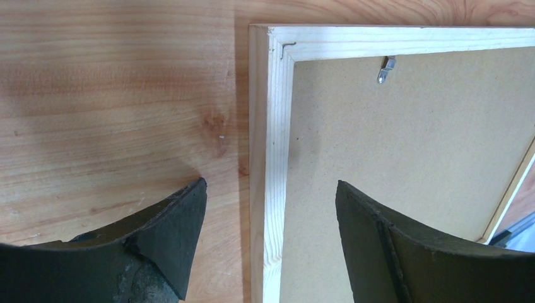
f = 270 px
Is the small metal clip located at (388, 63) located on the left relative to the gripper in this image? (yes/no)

No.

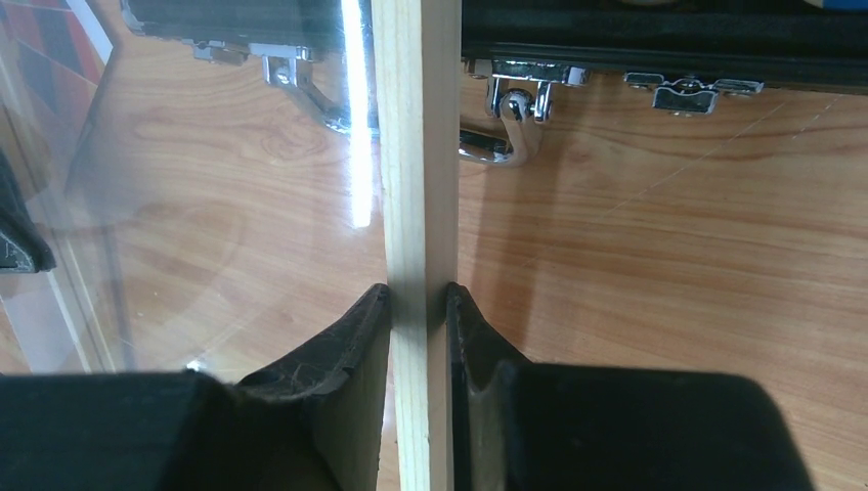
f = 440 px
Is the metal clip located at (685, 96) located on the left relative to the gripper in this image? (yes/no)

No.

